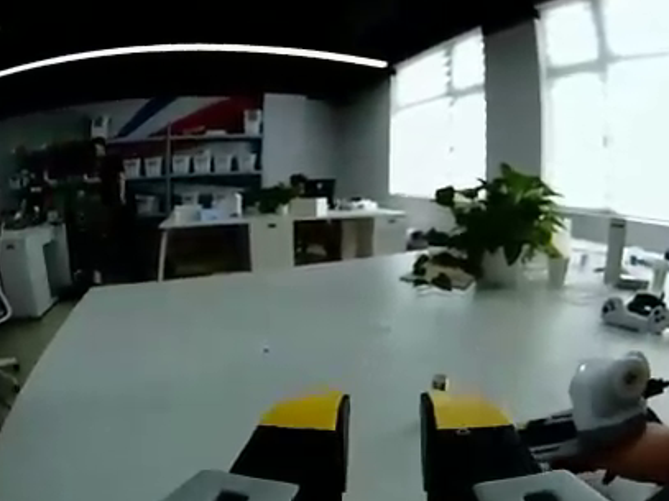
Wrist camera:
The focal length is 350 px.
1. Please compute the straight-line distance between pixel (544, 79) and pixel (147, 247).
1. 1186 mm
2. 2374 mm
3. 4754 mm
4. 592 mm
3
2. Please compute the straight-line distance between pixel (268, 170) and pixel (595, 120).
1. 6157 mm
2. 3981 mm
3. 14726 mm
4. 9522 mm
2
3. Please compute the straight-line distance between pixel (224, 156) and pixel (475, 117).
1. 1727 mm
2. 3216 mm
2
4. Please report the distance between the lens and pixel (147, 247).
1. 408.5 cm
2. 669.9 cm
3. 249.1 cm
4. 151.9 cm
1
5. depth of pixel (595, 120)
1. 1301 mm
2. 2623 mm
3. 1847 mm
3
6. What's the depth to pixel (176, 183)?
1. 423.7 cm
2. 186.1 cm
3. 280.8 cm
1
